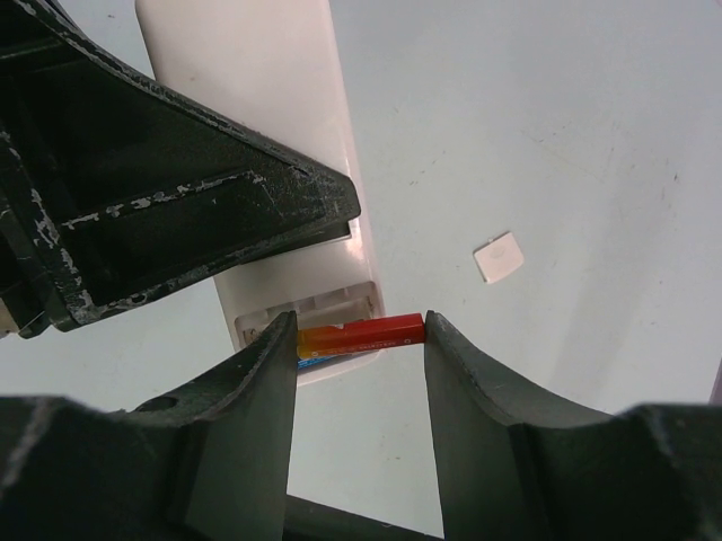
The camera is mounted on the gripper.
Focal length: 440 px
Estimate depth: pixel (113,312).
10.7 cm
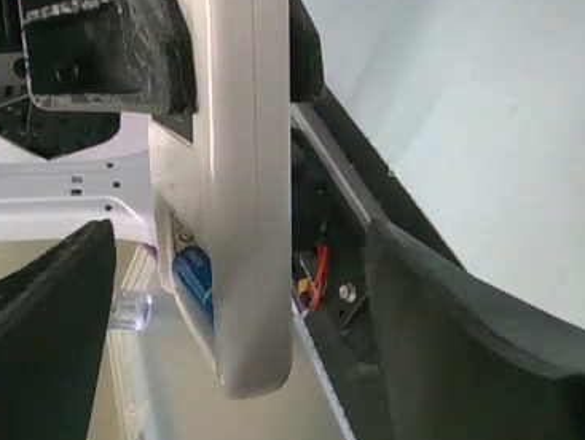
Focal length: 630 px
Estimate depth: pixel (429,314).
10.5 cm
